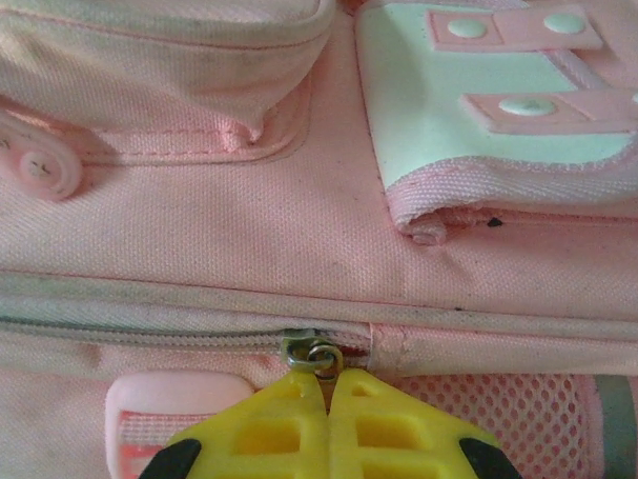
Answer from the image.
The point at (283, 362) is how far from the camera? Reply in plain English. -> The distance between the lens and the point at (283, 362) is 9.0cm.
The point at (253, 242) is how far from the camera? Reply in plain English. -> The distance between the lens and the point at (253, 242) is 9.3cm.
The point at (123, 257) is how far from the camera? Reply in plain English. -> The distance between the lens and the point at (123, 257) is 9.0cm.
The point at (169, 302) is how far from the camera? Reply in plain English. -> The distance between the lens and the point at (169, 302) is 8.8cm.
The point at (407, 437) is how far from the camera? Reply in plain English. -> The distance between the lens and the point at (407, 437) is 7.0cm.
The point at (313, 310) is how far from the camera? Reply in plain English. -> The distance between the lens and the point at (313, 310) is 9.0cm.
